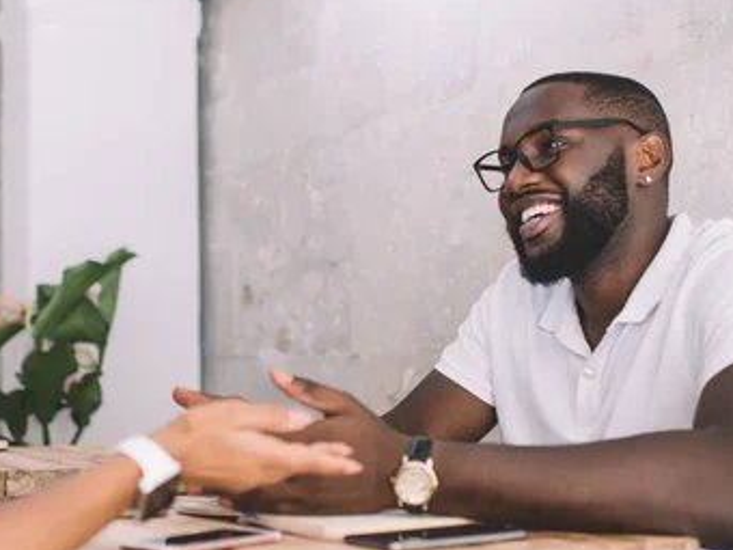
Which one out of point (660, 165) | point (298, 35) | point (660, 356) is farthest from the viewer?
point (298, 35)

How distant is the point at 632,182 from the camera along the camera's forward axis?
6.76 feet

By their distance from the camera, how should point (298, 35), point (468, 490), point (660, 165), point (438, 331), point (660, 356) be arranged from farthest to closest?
point (298, 35) → point (438, 331) → point (660, 165) → point (660, 356) → point (468, 490)

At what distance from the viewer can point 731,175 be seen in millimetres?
2478

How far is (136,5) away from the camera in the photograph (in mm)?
4620

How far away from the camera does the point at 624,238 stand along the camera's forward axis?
203 cm

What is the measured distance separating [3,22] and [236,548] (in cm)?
404

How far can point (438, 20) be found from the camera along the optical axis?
338cm

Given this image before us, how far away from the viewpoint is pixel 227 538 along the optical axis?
123 centimetres

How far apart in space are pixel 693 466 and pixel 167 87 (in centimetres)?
365

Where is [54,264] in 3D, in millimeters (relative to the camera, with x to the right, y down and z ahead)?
(-1181, -42, 4469)

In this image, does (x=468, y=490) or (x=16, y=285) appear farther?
(x=16, y=285)

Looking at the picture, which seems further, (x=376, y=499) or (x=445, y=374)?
(x=445, y=374)

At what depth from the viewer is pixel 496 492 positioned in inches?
51.5

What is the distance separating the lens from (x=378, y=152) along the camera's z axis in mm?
3616

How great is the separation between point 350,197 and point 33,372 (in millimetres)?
1211

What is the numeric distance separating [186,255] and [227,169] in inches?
15.4

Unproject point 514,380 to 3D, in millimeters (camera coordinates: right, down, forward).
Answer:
(250, 180, 2060)

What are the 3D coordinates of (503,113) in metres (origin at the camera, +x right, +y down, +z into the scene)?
(0.35, -0.41, 3.11)

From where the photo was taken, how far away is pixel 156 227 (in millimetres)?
4610

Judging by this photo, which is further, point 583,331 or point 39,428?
point 39,428

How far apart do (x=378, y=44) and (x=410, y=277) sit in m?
0.73

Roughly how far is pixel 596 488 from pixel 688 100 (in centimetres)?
149
